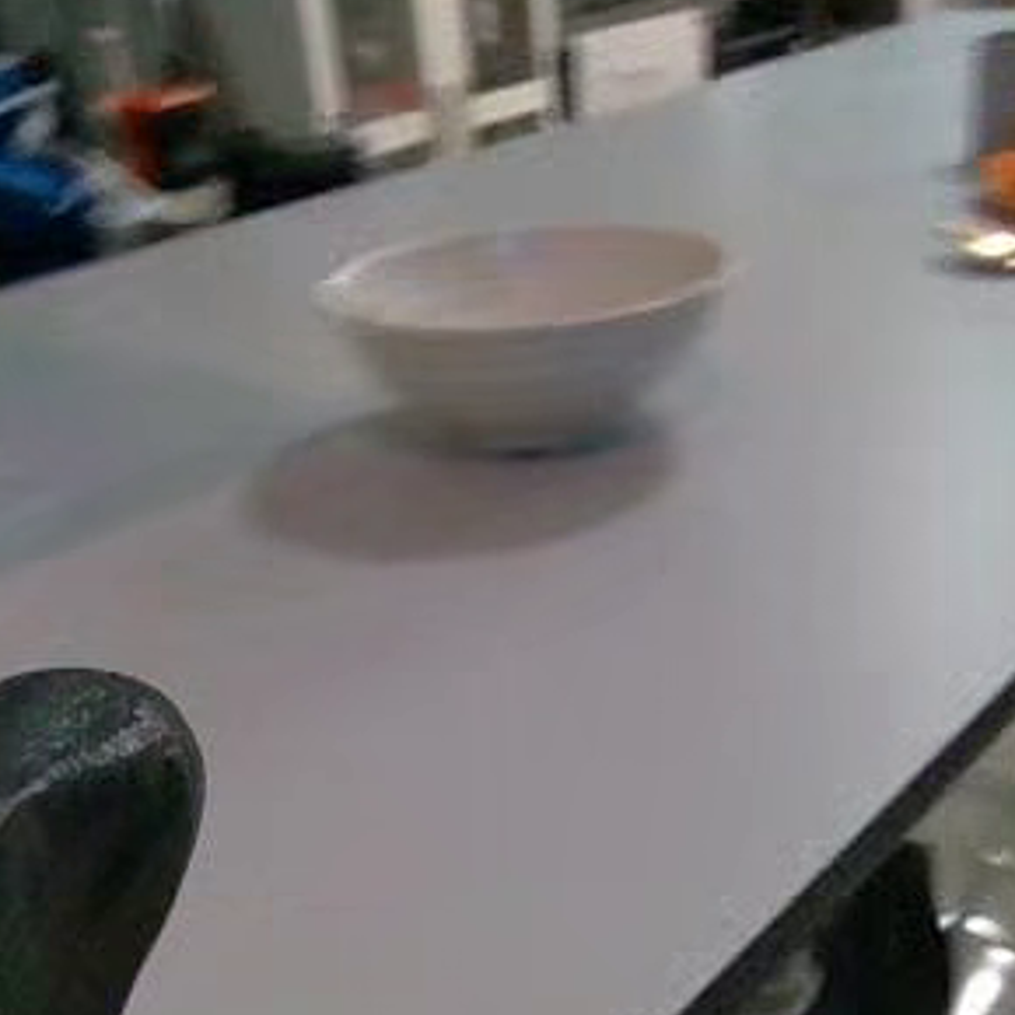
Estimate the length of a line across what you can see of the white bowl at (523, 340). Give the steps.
Actual size: about 11.1 cm
Endpoints: (366, 353), (697, 327)
Size in pixels = sqrt((697 - 366)^2 + (353 - 327)^2) = 332 px
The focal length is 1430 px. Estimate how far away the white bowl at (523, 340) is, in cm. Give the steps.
Depth = focal length * actual size / size in pixels = 1430 * 11.1 / 332 = 47.8 cm
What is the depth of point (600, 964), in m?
0.282
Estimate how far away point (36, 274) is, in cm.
94.6
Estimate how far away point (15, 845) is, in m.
0.075
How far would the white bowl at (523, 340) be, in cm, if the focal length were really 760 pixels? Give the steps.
Depth = focal length * actual size / size in pixels = 760 * 11.1 / 332 = 25.4 cm
